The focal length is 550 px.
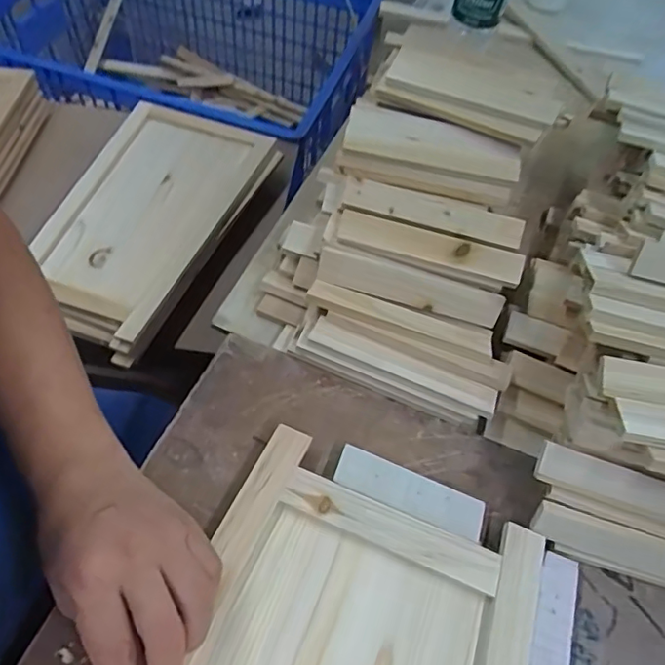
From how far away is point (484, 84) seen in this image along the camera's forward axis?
1.656 feet

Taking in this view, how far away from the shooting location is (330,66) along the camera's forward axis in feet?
5.20

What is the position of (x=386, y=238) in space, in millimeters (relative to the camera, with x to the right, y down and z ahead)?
(46, -80, 463)

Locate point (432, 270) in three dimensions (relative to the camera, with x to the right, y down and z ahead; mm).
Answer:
(85, -53, 463)

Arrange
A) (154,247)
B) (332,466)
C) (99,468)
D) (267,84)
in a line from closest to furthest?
1. (99,468)
2. (332,466)
3. (154,247)
4. (267,84)

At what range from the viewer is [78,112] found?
4.824 feet

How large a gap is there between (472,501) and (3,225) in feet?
1.28

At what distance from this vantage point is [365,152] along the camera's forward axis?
1.576 feet

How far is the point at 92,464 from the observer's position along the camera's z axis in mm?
351

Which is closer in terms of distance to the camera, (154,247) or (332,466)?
(332,466)

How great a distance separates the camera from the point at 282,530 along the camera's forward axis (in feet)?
1.23

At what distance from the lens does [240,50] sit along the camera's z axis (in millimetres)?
1617

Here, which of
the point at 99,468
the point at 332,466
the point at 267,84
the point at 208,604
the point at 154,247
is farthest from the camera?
the point at 267,84

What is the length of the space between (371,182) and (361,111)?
0.294ft

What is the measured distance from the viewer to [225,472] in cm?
40.6

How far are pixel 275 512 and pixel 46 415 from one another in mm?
164

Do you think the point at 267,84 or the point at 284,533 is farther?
the point at 267,84

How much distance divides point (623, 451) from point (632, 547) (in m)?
0.07

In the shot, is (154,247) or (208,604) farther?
(154,247)

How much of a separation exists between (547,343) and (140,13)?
165.1 centimetres

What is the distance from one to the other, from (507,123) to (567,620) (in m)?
0.40

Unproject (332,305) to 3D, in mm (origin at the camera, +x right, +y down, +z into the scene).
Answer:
(0, -22, 449)

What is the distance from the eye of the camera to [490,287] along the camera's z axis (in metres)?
0.46
